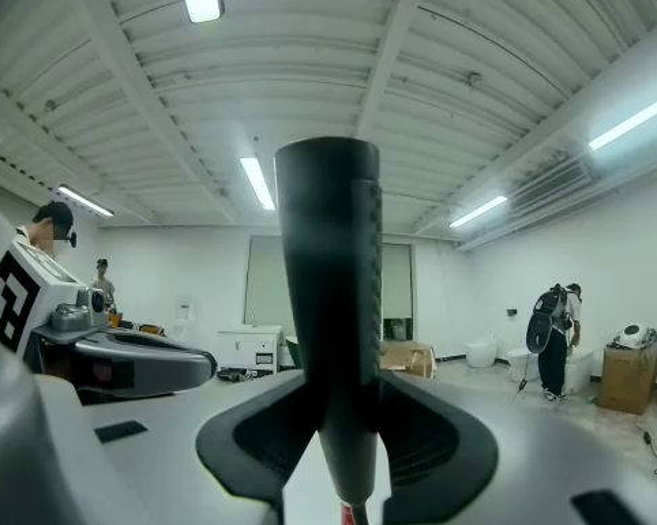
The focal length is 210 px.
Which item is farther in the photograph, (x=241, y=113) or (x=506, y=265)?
(x=506, y=265)

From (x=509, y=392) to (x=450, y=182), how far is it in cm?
315.8

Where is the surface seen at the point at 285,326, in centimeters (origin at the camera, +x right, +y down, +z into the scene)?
(-86.1, 125.9, 396.5)

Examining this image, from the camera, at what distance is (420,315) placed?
402.7 centimetres

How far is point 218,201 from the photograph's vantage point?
10.396ft

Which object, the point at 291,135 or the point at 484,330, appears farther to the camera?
the point at 484,330

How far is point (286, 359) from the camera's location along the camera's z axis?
3693 millimetres

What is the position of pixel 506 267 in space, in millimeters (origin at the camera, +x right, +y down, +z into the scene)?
(3440, 82, 3175)

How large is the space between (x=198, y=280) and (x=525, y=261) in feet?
20.843

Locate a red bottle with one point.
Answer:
[346,522]

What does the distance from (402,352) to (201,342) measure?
12.278 feet

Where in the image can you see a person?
(554, 333)

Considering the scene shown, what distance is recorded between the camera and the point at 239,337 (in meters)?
3.389

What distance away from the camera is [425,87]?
1.355 m

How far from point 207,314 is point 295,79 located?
4.115m

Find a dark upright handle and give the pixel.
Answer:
(329, 333)

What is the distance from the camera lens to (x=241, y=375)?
9.945 ft

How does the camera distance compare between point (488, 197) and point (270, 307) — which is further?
point (270, 307)

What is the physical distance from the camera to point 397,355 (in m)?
2.578

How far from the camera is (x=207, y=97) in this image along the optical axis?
4.852 feet
